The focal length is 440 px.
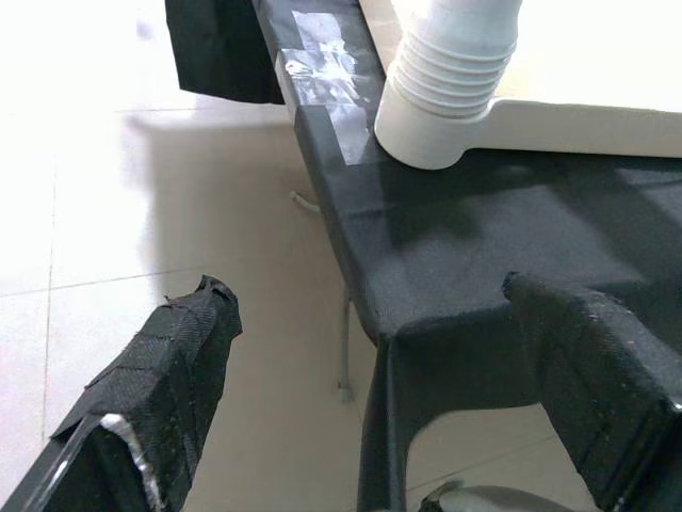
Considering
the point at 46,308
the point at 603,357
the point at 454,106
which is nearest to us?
the point at 603,357

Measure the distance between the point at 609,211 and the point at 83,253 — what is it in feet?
3.006

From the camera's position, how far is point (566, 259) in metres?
0.249

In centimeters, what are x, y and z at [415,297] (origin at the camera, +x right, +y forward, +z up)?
(3.5, 21.9, -2.1)

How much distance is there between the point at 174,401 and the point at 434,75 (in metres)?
0.200

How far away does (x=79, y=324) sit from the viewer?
80.5 cm

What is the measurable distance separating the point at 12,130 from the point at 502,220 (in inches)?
45.14

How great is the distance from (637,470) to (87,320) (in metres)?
0.919

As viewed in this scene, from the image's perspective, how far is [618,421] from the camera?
0.215ft

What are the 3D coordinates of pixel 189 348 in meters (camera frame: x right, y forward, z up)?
(-0.027, 0.075, -0.016)

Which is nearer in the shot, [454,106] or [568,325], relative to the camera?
[568,325]

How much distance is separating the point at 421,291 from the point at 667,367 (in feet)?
0.520

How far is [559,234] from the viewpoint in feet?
0.856

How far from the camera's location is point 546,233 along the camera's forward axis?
0.850 ft

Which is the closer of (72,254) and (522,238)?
(522,238)

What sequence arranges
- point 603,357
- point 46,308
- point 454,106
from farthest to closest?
point 46,308 > point 454,106 > point 603,357

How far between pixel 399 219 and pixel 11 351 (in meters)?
0.830

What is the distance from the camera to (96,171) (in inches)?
38.12

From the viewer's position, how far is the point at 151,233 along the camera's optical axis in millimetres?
920

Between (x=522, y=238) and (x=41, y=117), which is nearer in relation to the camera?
(x=522, y=238)

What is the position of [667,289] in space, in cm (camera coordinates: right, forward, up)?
(19.1, 25.5, -2.0)

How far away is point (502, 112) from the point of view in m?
0.253

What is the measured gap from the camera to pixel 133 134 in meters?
1.039
